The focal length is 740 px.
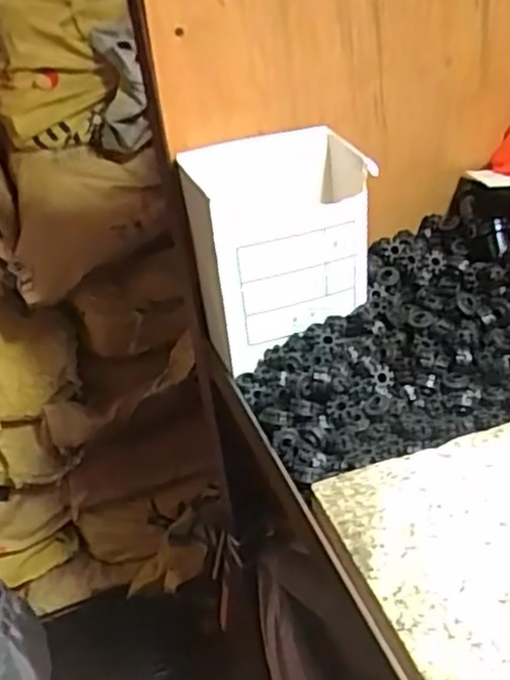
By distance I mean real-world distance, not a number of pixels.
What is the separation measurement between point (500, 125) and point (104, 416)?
0.67 m

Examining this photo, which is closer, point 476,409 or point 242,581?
point 476,409

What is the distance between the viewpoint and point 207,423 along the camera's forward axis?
125.2cm

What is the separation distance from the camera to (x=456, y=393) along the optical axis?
0.51m

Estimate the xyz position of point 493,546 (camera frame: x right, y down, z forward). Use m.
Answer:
(0.130, 0.112, 0.386)

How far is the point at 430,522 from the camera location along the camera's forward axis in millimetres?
408

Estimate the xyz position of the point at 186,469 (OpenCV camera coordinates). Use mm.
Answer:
(-117, 224, 1277)

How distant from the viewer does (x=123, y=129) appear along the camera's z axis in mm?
948

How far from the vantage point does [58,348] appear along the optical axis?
42.74 inches

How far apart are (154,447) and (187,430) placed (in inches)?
2.47

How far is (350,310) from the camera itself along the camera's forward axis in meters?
0.58

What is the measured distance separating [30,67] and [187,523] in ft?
2.35

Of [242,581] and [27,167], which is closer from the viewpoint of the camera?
[242,581]

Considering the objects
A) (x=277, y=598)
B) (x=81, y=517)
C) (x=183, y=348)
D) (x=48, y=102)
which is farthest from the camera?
(x=81, y=517)

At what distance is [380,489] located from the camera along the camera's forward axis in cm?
43.5

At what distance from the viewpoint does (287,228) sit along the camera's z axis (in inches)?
20.65

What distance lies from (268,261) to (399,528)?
217mm

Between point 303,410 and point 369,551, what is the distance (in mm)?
133

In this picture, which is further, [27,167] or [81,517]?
[81,517]

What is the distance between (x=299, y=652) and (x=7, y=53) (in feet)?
2.58

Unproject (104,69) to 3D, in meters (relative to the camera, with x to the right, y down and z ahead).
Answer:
(-0.176, -0.319, 0.955)

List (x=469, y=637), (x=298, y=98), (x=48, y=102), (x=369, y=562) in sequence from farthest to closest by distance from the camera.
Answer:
(x=48, y=102)
(x=298, y=98)
(x=369, y=562)
(x=469, y=637)

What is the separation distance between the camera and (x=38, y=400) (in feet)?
3.48
